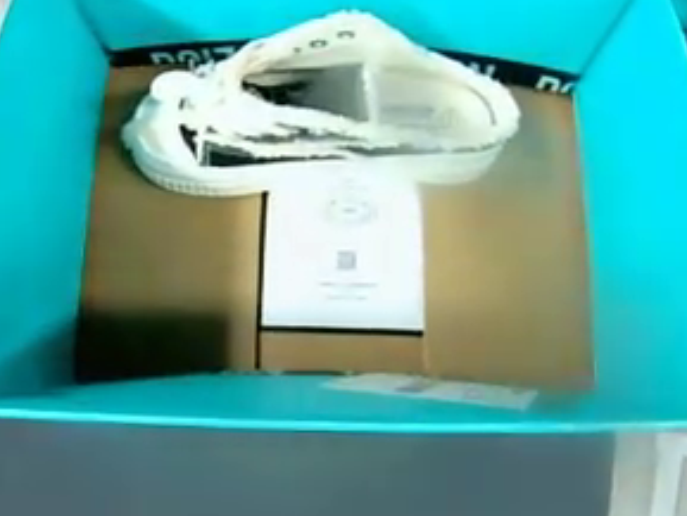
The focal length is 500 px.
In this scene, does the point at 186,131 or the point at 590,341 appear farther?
the point at 590,341

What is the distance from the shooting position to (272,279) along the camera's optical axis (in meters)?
0.352

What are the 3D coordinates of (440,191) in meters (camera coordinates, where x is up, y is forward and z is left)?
(0.051, 0.368, -0.071)

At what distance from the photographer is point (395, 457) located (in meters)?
0.328

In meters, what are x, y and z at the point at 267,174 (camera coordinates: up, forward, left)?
(0.059, 0.343, 0.052)

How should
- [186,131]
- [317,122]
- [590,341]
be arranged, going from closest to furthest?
1. [317,122]
2. [186,131]
3. [590,341]

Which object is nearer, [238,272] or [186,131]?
[186,131]

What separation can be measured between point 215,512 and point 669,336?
32.9cm

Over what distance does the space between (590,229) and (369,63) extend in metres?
0.204

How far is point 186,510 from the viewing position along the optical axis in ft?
1.035

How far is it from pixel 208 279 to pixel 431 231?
0.163m

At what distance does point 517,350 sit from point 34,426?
375mm

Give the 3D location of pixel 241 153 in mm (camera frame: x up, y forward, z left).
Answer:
(69, 316, 65)

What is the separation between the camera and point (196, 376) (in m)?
0.313

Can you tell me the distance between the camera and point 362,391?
0.255 metres

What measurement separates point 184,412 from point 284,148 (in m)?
0.178

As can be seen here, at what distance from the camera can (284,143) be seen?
1.000 ft

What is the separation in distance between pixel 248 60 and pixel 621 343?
0.306 metres

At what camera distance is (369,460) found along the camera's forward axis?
0.327 metres

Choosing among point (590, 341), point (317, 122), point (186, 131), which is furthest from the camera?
point (590, 341)

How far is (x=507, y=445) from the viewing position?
1.087 feet

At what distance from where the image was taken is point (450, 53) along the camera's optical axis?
0.362 meters

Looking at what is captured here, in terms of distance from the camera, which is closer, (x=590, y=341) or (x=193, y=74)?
(x=193, y=74)
